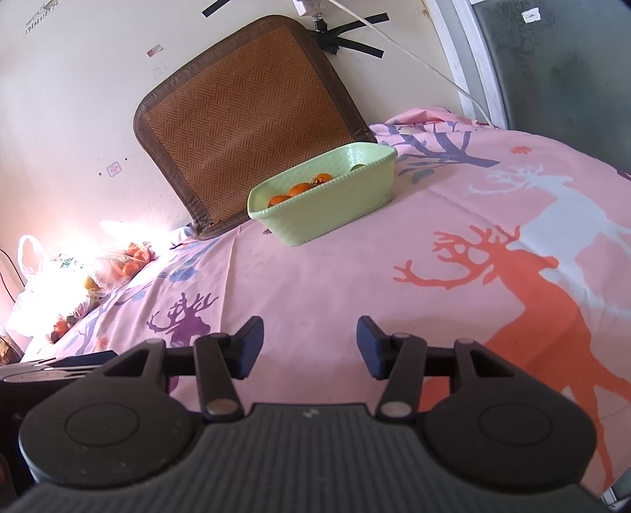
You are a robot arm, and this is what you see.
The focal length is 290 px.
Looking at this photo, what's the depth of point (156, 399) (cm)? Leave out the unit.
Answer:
5.4
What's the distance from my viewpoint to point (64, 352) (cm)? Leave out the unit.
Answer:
35.2
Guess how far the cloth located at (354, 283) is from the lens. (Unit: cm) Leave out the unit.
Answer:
22.5
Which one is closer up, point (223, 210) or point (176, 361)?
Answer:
point (176, 361)
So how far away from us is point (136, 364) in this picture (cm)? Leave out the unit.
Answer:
7.2
